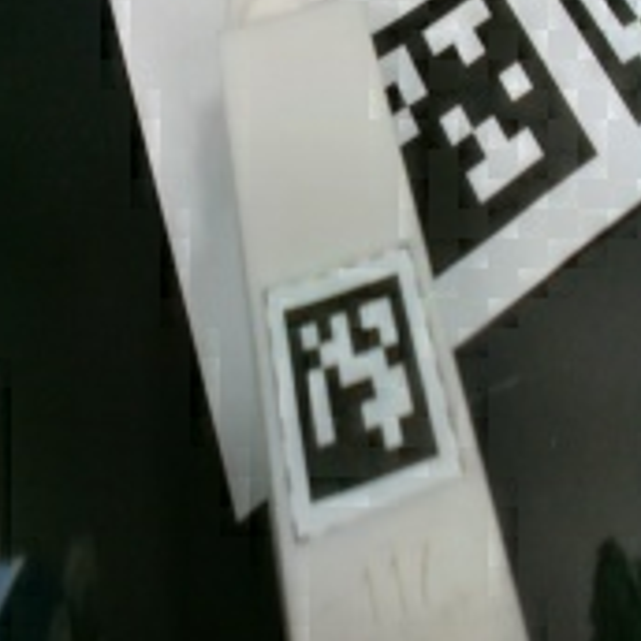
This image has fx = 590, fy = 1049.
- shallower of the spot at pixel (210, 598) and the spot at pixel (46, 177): spot at pixel (210, 598)
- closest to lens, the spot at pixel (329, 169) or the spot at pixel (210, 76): spot at pixel (329, 169)
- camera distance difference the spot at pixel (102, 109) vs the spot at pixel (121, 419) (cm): 3.0
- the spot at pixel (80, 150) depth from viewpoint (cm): 15.1
